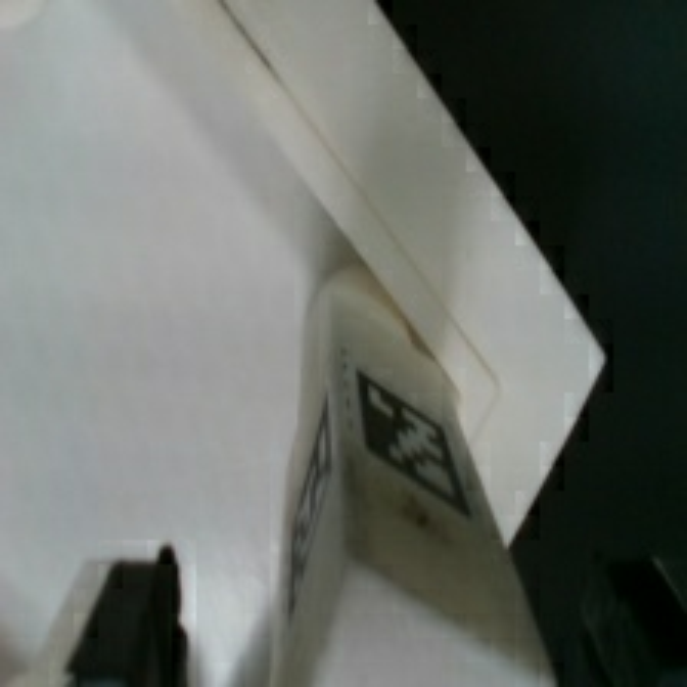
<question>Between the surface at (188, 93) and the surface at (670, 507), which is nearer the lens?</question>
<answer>the surface at (188, 93)</answer>
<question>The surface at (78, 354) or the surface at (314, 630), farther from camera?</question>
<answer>the surface at (78, 354)</answer>
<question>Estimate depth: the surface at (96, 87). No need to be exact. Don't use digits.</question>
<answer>one hundred thirty-three millimetres</answer>
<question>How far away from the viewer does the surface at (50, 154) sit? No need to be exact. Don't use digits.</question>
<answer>one hundred thirty-five millimetres</answer>
